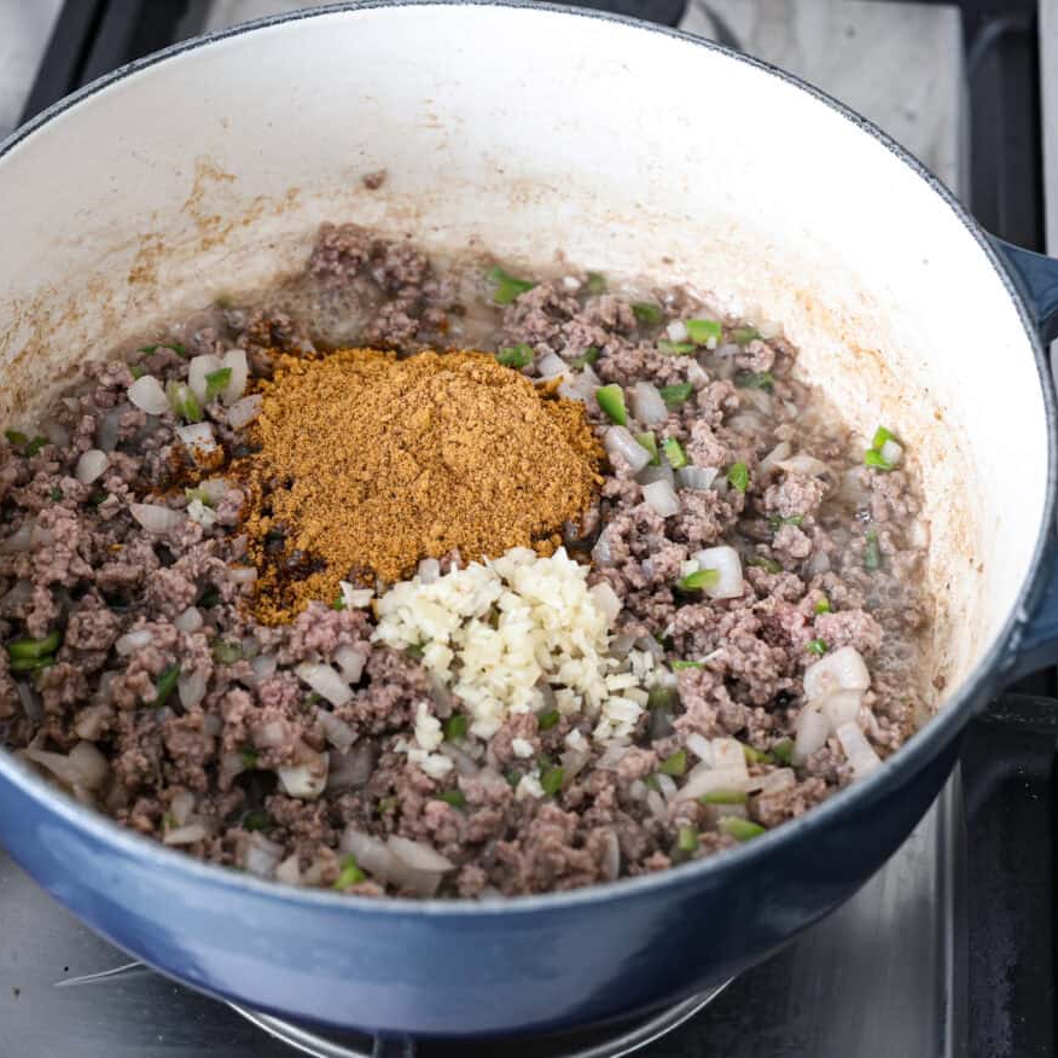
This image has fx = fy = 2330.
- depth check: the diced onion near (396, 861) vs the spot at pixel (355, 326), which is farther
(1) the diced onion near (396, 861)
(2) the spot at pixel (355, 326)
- (2)
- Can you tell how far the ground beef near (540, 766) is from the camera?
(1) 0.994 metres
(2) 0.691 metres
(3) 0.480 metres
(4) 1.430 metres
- (3)
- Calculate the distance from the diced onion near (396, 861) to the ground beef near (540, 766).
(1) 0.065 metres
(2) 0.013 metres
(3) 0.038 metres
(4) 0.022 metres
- (3)
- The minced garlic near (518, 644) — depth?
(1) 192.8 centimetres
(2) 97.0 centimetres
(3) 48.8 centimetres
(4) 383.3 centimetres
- (3)
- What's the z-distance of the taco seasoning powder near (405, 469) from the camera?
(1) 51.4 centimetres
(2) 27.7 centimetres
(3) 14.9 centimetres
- (1)
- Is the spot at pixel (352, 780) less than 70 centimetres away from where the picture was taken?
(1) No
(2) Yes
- (2)
